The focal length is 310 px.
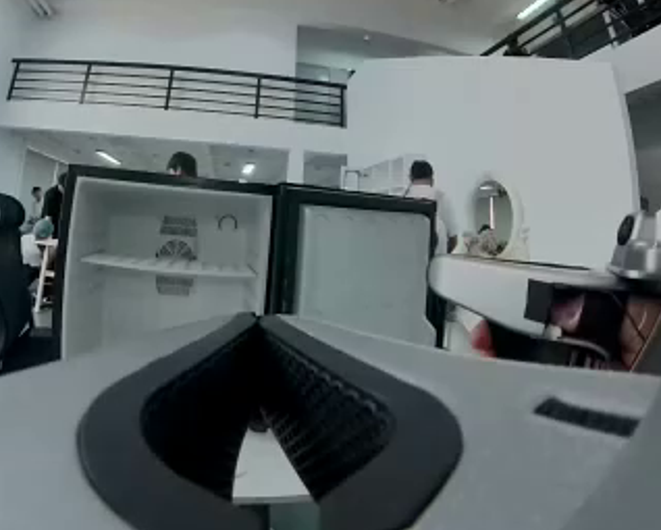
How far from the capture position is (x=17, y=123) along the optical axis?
2934 mm

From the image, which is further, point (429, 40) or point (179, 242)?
point (429, 40)

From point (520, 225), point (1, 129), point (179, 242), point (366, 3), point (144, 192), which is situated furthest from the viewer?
point (366, 3)

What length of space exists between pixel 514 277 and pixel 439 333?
0.652 m

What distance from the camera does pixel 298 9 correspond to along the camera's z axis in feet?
12.960

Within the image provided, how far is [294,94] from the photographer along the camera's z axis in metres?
4.308

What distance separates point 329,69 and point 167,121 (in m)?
2.826

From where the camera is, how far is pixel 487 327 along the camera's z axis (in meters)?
0.205

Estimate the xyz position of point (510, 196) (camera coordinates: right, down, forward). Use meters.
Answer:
(1.265, -0.409, 2.096)

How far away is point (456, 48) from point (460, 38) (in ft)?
1.038

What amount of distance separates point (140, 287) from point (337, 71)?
5138 millimetres

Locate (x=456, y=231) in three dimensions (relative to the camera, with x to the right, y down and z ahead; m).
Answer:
(1.016, -0.233, 2.548)

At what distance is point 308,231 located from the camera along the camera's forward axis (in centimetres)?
57.0

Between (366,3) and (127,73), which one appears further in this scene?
(366,3)

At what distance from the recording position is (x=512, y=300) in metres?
0.164

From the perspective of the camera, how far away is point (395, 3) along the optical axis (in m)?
4.383

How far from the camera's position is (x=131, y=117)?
358.2cm
